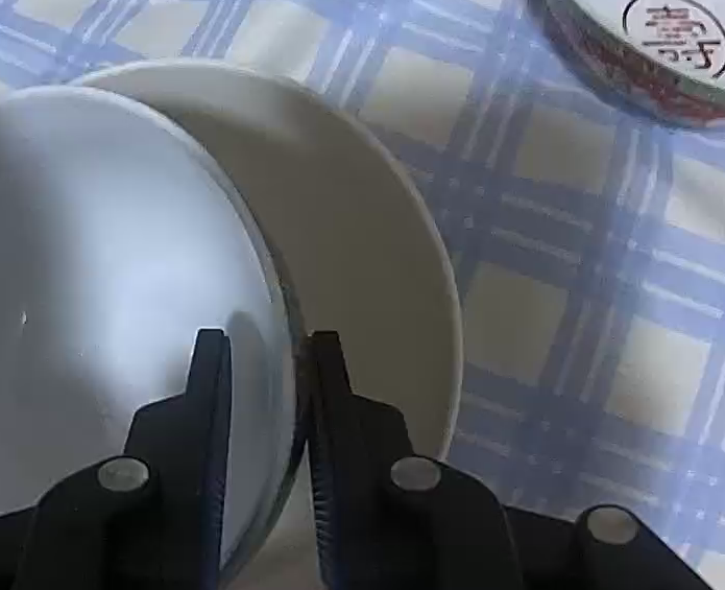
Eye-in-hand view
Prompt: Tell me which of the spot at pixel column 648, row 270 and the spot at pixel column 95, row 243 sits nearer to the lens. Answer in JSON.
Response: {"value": "spot at pixel column 95, row 243"}

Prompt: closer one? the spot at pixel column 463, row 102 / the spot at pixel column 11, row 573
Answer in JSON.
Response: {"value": "spot at pixel column 11, row 573"}

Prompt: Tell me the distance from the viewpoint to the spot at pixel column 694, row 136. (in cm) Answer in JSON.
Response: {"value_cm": 18.4}

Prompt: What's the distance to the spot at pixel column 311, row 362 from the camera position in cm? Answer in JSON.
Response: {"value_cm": 10.9}

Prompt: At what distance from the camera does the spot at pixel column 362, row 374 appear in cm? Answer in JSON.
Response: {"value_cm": 14.1}

